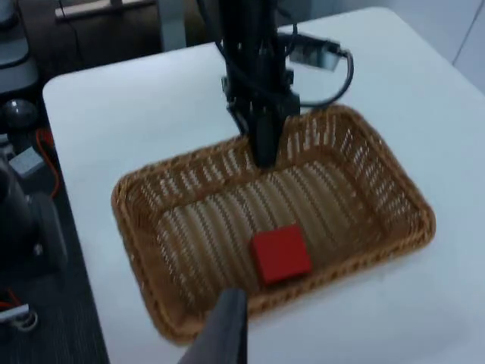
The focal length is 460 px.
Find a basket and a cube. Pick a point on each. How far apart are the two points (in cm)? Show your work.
Basket: pixel (402, 197), depth ≈ 56.2 cm
Cube: pixel (280, 254), depth ≈ 52.8 cm
Offset across the image ≈ 16.3 cm
Depth offset = 56.2 − 52.8 = 3.4 cm
Total distance = √(offset across the image² + depth offset²) = √(16.3² + 3.4²) = 16.7 cm
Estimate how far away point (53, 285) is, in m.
1.372
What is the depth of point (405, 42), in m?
0.909
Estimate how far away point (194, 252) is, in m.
0.566
